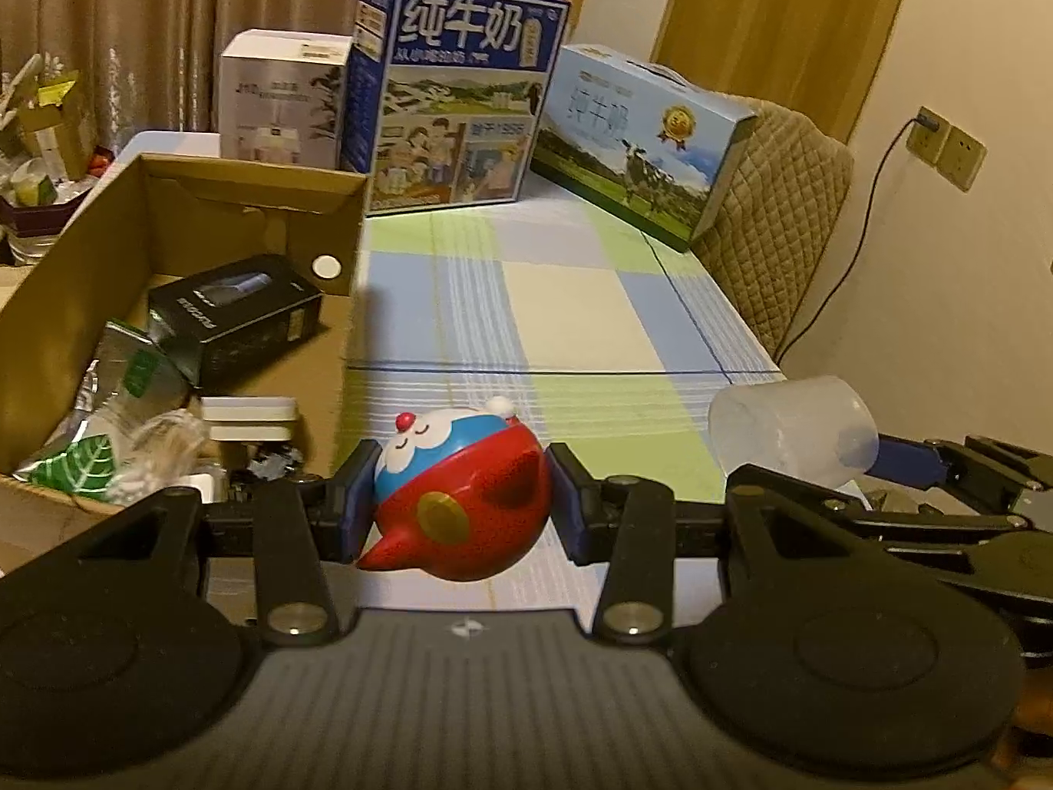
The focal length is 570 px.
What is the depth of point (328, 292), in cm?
52.6
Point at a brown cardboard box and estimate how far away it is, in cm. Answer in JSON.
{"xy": [167, 215], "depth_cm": 46.4}
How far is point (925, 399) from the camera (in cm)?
77.1
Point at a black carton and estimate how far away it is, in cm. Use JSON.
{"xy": [222, 322], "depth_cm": 39.1}
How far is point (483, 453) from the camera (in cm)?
12.3
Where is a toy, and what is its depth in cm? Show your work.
Pixel: (462, 478)
Edge pixels: (374, 475), (549, 498)
Size in the image = sqrt((549 - 374)^2 + (498 - 475)^2) = 177 px
Actual size: about 4.0 cm
Distance = focal length * actual size / size in the image = 570 * 4.0 / 177 = 12.9 cm
